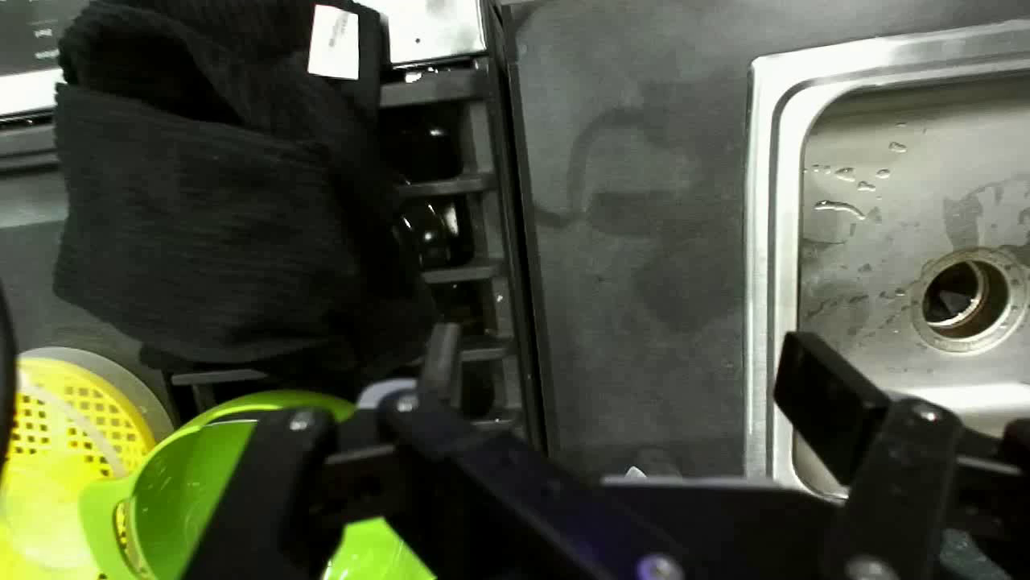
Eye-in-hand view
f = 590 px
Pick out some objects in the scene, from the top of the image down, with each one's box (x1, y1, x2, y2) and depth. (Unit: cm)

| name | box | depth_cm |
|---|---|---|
| black cloth | [55, 0, 436, 379] | 34.2 |
| stainless steel sink | [746, 21, 1030, 495] | 59.5 |
| yellow plastic colander | [0, 354, 155, 580] | 41.6 |
| green plastic bowl | [80, 391, 433, 580] | 38.3 |

